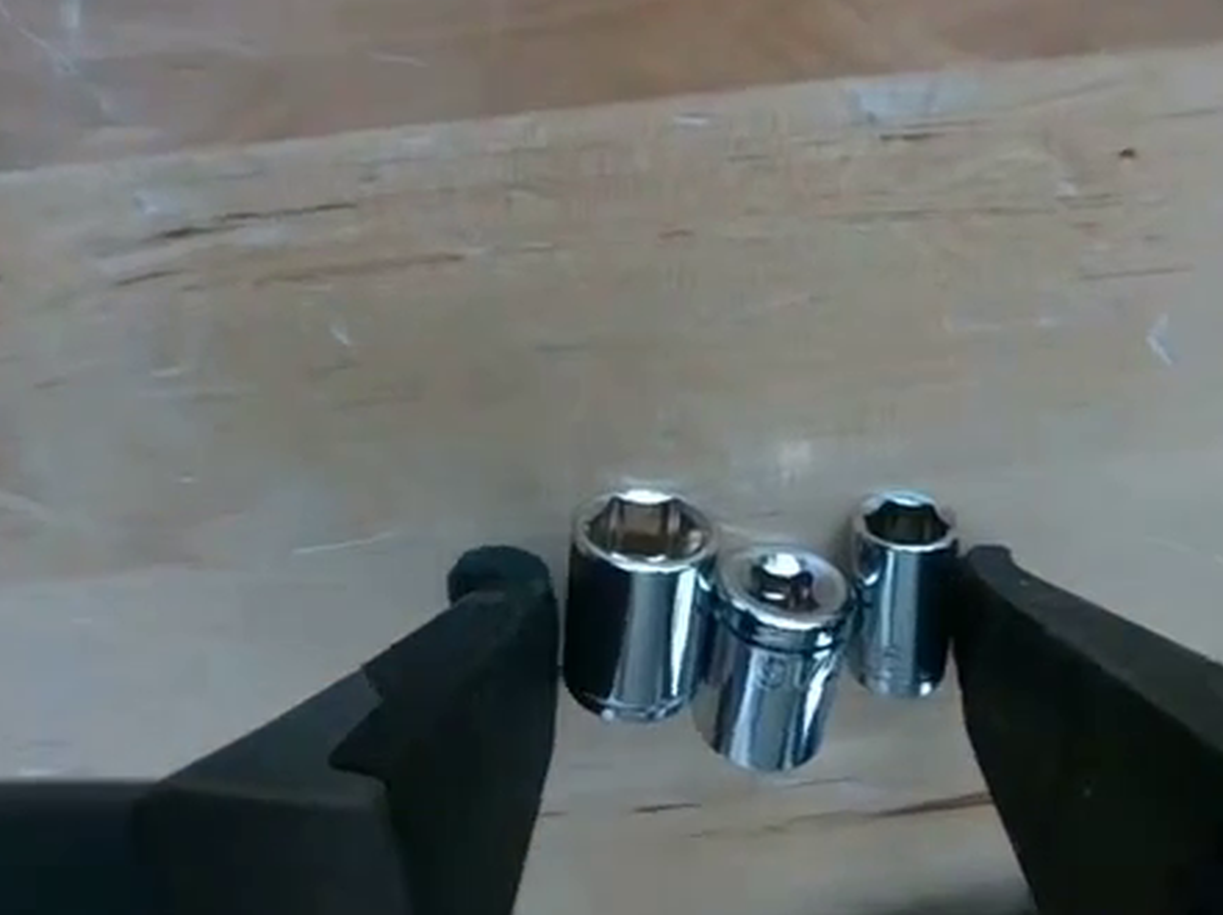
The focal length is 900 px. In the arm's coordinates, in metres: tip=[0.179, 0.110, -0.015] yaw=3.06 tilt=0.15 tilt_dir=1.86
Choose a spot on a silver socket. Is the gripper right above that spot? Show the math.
Silver socket: pixel (642, 533)
Spot straight below the gripper: (759, 588)
Error right in the picture ≈ -0.014 m
Error up in the picture ≈ 0.013 m
Picture right, in the arm's axes = (cos(yaw), sin(yaw)) = (cos(3.06), sin(3.06)) = (-0.997, 0.082)
Picture up, in the arm's axes = (-sin(yaw), cos(yaw)) = (-0.082, -0.997)
Move = error right × picture right + error up × picture up = -0.014 × (-0.997, 0.082) + 0.013 × (-0.082, -0.997) = (0.013, -0.014) m
Target = tip + move = (0.179, 0.110) + (0.013, -0.014) = (0.192, 0.096) m
Distance to move = √(0.013² + (-0.014)²) = 0.019 m
Lined up (within 0.02 m)? 0.019 < 0.02, so yes
